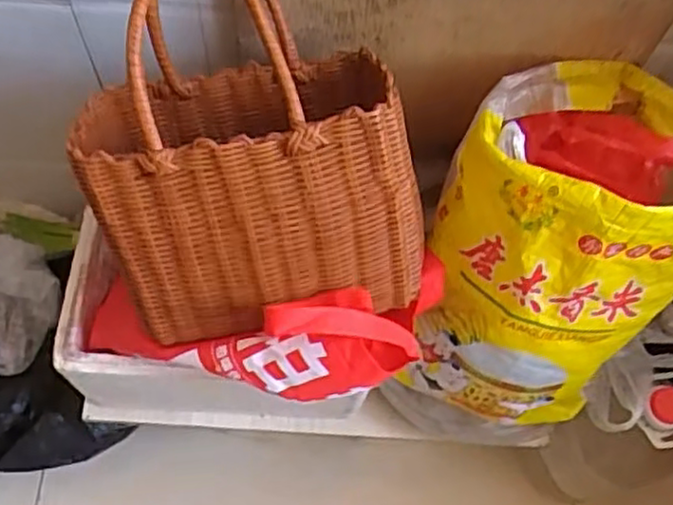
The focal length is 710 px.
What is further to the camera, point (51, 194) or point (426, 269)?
point (51, 194)

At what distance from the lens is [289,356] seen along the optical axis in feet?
2.057

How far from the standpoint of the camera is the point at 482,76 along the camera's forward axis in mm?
684

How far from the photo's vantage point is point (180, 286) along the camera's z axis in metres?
0.637

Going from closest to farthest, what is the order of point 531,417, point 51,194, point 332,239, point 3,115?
point 332,239, point 531,417, point 3,115, point 51,194

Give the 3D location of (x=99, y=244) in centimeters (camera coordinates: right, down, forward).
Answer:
(-26.9, -0.9, 80.8)

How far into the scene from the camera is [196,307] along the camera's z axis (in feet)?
2.130

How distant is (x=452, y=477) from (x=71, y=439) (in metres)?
0.563

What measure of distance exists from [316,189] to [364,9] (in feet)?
0.589

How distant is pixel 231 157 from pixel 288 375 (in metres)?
0.205

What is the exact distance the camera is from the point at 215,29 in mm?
703

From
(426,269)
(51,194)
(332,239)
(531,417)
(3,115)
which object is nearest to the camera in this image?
(332,239)

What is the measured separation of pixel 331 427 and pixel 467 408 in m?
0.204

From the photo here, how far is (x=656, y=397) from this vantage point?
0.798 meters

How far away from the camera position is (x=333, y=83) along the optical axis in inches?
25.87

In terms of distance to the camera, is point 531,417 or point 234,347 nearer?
point 234,347

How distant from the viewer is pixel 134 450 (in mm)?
1097

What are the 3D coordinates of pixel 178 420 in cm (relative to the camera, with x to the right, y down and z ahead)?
(-20.1, 21.4, 91.6)

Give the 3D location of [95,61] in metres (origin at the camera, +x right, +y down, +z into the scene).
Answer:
(-0.264, -0.209, 0.775)

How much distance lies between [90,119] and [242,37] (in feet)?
0.553

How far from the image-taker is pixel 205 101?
2.264 feet

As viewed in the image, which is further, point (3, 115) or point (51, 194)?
point (51, 194)

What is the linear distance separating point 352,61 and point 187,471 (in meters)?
0.735
